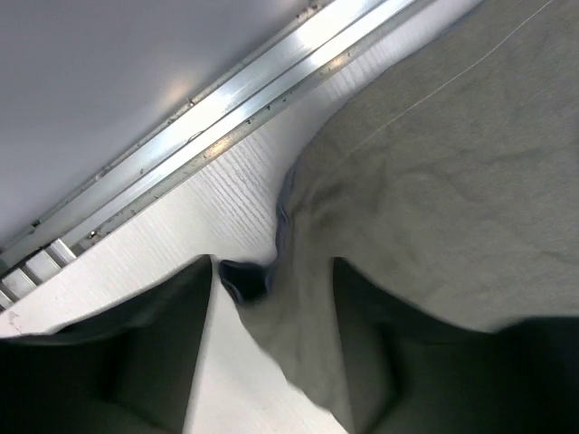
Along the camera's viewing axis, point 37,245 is 9.5 inches out.
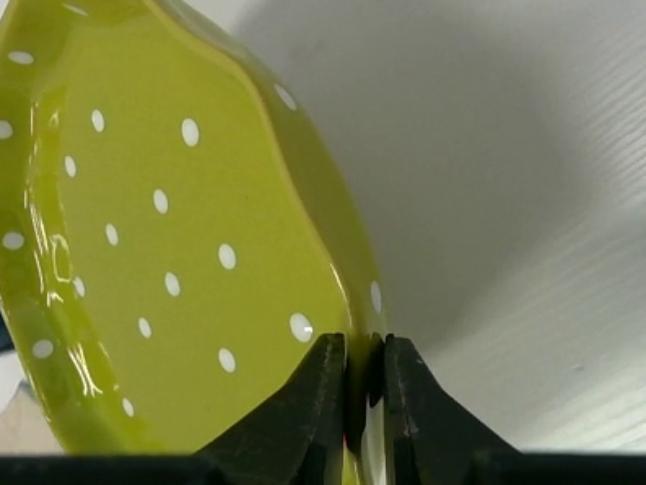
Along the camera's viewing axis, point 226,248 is 7.0 inches out.
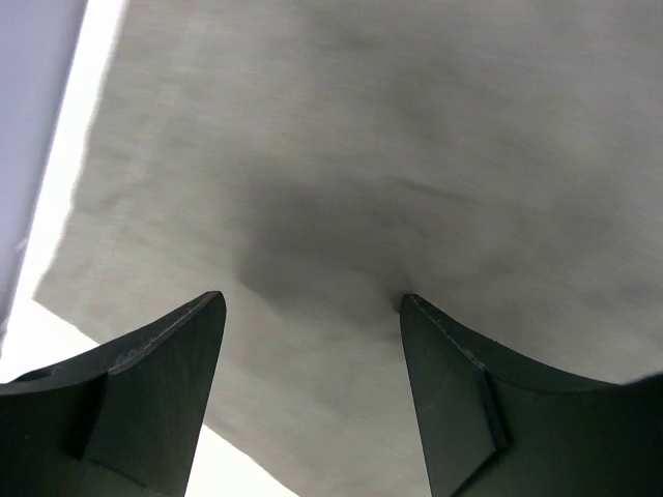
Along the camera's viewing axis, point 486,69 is 4.2 inches out.
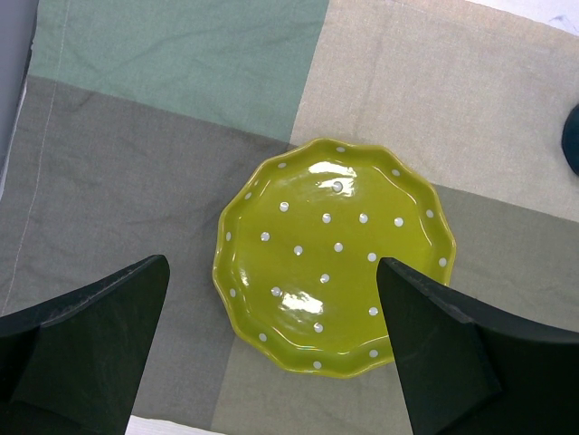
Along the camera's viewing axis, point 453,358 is 3.3 inches out.
